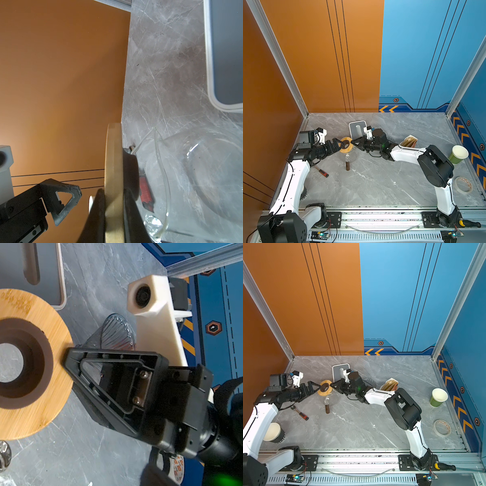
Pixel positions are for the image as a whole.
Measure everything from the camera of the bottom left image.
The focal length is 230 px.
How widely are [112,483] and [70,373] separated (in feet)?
1.333

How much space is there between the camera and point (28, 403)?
5.86 inches

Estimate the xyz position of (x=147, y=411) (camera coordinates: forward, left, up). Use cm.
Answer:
(20.1, -1.7, -3.4)

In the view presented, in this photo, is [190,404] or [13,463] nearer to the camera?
[190,404]

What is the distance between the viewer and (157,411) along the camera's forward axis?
0.205 metres

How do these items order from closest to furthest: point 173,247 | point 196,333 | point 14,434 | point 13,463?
1. point 14,434
2. point 13,463
3. point 173,247
4. point 196,333

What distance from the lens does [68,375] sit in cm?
17.7

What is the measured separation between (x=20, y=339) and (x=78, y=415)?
0.293 metres

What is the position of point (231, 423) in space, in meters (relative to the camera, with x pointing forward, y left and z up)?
(0.250, -0.087, -0.047)

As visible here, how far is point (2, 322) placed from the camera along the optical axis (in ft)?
0.441

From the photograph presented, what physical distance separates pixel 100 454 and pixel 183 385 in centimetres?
32.6

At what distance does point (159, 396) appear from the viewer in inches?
8.21

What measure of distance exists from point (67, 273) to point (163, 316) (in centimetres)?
26.0

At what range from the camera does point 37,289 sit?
27.5 cm

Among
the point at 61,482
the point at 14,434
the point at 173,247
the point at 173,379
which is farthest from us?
the point at 173,247

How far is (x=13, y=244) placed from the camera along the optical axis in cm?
24.2

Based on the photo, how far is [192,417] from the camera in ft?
0.647

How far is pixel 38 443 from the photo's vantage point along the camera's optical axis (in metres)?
0.336

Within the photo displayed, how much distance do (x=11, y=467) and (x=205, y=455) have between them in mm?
225

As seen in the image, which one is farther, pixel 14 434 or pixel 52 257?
pixel 52 257

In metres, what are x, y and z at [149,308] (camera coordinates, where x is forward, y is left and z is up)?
(0.230, -0.023, 0.048)

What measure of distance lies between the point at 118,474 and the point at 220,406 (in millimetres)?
343

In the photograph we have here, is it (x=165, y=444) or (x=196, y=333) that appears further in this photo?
(x=196, y=333)
